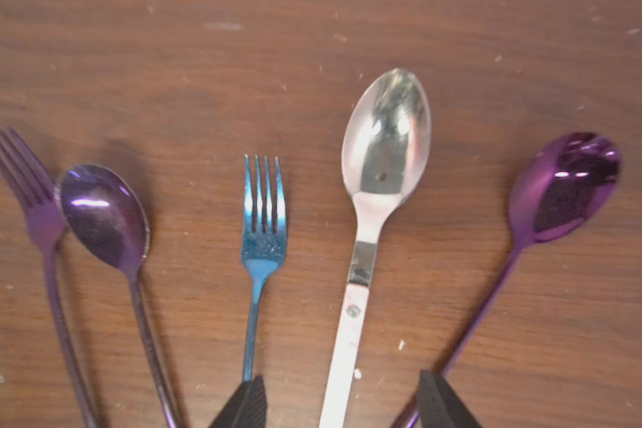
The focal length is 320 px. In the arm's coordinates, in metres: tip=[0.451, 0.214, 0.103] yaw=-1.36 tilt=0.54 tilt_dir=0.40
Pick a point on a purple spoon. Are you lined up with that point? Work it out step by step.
Purple spoon: at (566, 182)
Where the gripper would land: (339, 327)
Error right in the image ≈ 0.105 m
Error up in the image ≈ 0.069 m
Image right, in the arm's axes = (cos(yaw), sin(yaw)) = (cos(-1.36), sin(-1.36)) = (0.209, -0.978)
Image up, in the arm's axes = (-sin(yaw), cos(yaw)) = (0.978, 0.209)
Move = error right × image right + error up × image up = 0.105 × (0.209, -0.978) + 0.069 × (0.978, 0.209) = (0.089, -0.088) m
Goal = tip + move = (0.451, 0.214) + (0.089, -0.088) = (0.540, 0.126) m
Length of the move = √(0.089² + (-0.088)²) = 0.125 m
Lined up (within 0.02 m)? 0.125 ≥ 0.02, so no
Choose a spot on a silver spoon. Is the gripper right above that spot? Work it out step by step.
Silver spoon: at (388, 133)
Where the gripper would land: (339, 327)
Error right in the image ≈ 0.024 m
Error up in the image ≈ 0.089 m
Image right, in the arm's axes = (cos(yaw), sin(yaw)) = (cos(-1.36), sin(-1.36)) = (0.209, -0.978)
Image up, in the arm's axes = (-sin(yaw), cos(yaw)) = (0.978, 0.209)
Move = error right × image right + error up × image up = 0.024 × (0.209, -0.978) + 0.089 × (0.978, 0.209) = (0.092, -0.005) m
Goal = tip + move = (0.451, 0.214) + (0.092, -0.005) = (0.543, 0.209) m
Length of the move = √(0.092² + (-0.005)²) = 0.092 m
Lined up (within 0.02 m)? 0.092 ≥ 0.02, so no
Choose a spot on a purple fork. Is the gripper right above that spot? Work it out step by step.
Purple fork: at (22, 171)
Where the gripper would land: (339, 327)
Error right in the image ≈ -0.184 m
Error up in the image ≈ 0.078 m
Image right, in the arm's axes = (cos(yaw), sin(yaw)) = (cos(-1.36), sin(-1.36)) = (0.209, -0.978)
Image up, in the arm's axes = (-sin(yaw), cos(yaw)) = (0.978, 0.209)
Move = error right × image right + error up × image up = -0.184 × (0.209, -0.978) + 0.078 × (0.978, 0.209) = (0.038, 0.196) m
Goal = tip + move = (0.451, 0.214) + (0.038, 0.196) = (0.489, 0.410) m
Length of the move = √(0.038² + 0.196²) = 0.200 m
Lined up (within 0.02 m)? 0.200 ≥ 0.02, so no
